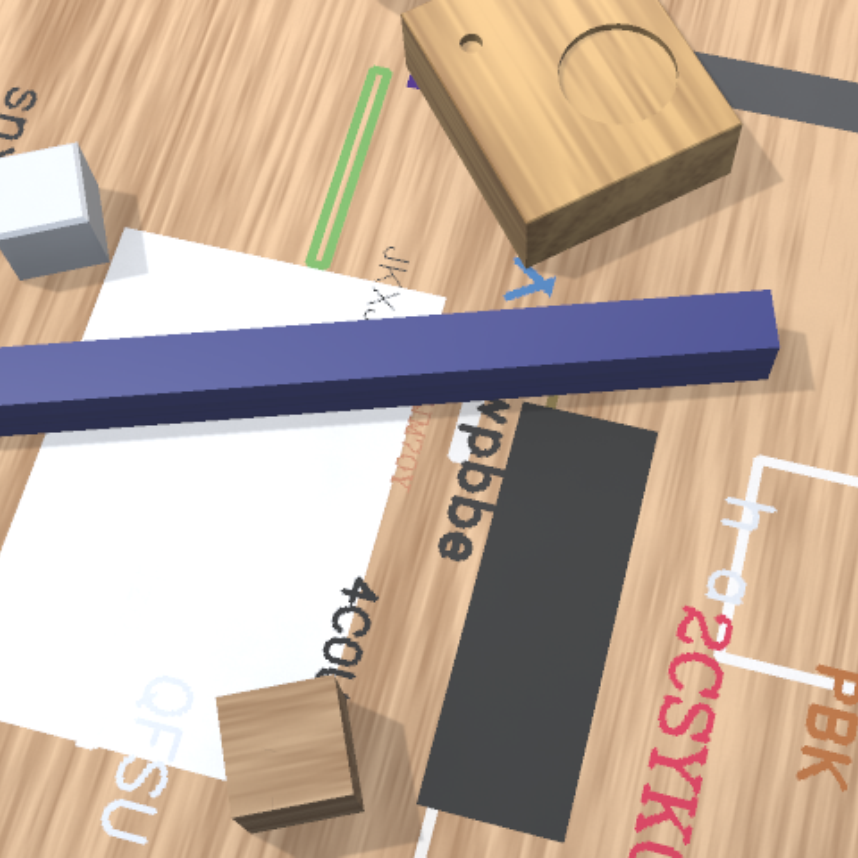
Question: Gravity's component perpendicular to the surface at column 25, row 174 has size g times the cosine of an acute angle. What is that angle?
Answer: 0°.

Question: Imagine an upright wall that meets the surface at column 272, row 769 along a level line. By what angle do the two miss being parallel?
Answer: 90°.

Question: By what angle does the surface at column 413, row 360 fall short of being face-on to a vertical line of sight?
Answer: 0°.

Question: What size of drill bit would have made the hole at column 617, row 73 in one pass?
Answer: 1.4 inches.

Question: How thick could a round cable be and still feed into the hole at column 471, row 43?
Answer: 0.3 inches.

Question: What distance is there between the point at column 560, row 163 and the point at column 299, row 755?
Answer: 7.4 inches.

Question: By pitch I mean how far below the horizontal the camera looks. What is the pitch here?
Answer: 68°.

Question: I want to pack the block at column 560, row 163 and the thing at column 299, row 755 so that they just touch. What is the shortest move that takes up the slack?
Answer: 5.7 inches.

